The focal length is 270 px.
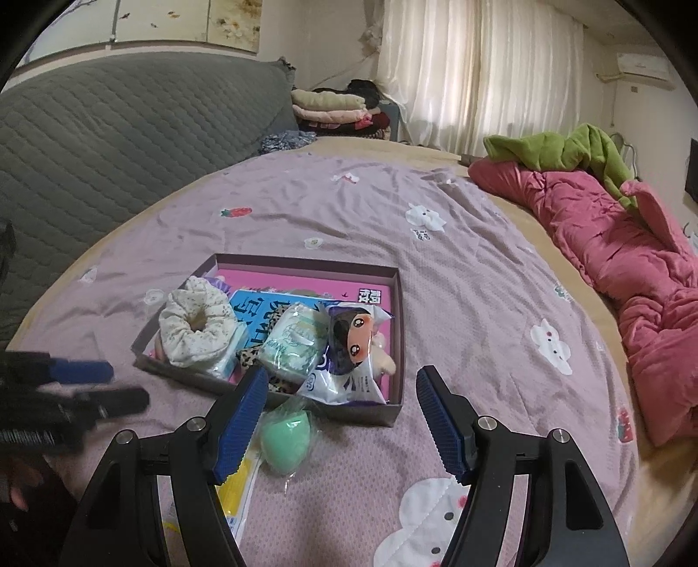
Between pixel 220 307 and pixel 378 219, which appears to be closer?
pixel 220 307

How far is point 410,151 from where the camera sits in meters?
1.275

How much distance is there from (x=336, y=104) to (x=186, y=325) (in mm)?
1825

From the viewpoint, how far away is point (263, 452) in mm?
182

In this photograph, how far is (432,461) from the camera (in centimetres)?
19.8

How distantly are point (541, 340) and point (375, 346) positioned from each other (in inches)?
10.29

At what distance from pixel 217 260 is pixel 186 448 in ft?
1.334

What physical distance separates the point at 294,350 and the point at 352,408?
2.90 inches

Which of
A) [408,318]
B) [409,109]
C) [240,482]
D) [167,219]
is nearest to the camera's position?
[240,482]

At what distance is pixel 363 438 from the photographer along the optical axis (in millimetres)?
218

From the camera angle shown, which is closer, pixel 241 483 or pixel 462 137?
pixel 241 483

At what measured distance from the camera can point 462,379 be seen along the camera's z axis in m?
0.271

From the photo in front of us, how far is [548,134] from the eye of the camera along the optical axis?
25.05 inches

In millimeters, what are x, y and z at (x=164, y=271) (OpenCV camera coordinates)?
(-320, -50, 400)

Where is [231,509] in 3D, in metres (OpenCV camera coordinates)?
(-0.091, 0.170, 0.154)

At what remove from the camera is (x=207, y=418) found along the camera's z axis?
0.076 metres

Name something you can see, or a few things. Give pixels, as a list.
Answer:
- box (395, 314)

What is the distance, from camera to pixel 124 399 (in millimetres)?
110
